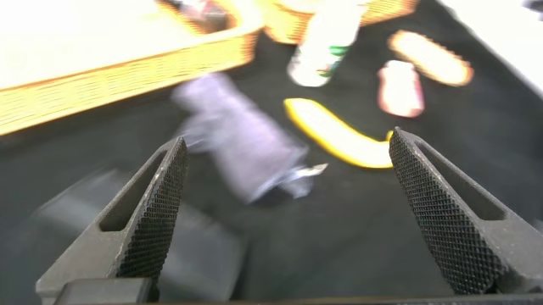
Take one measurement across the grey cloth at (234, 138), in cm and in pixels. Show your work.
True size ~ 19.6 cm
Edges: (177, 88), (300, 196)
Apparent size = sqrt((300 - 177)**2 + (196 - 88)**2) = 164 px
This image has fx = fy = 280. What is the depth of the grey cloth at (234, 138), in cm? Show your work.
Distance from the camera = focal length * true size / apparent size = 280 * 19.6 / 164 = 33.5 cm
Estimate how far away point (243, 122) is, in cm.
32.6
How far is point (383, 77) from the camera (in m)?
0.494
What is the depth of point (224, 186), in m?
0.324
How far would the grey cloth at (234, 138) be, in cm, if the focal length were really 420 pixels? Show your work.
Distance from the camera = focal length * true size / apparent size = 420 * 19.6 / 164 = 50.2 cm
